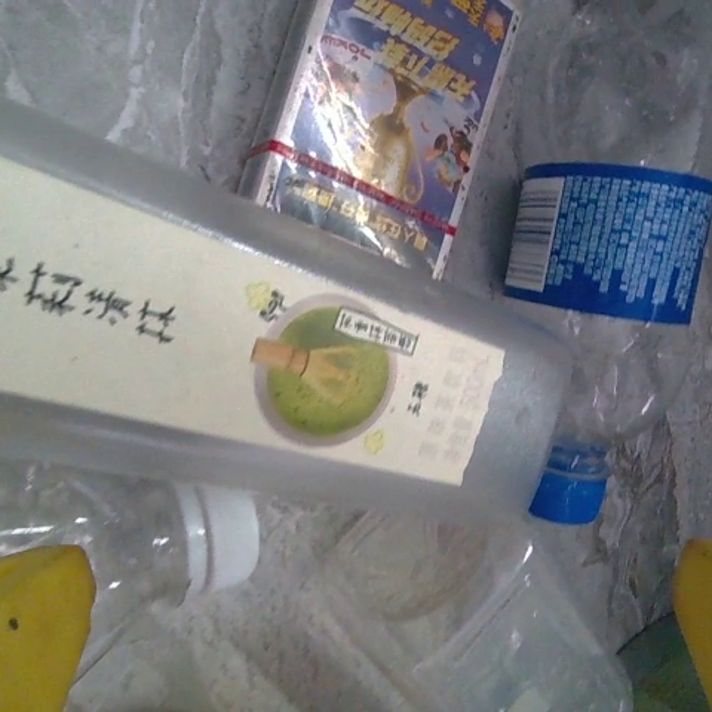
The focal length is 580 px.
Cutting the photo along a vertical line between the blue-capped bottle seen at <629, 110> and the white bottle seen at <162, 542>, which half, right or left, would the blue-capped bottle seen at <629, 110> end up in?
right

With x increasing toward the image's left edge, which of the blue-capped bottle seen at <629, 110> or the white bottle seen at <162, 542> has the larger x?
the white bottle

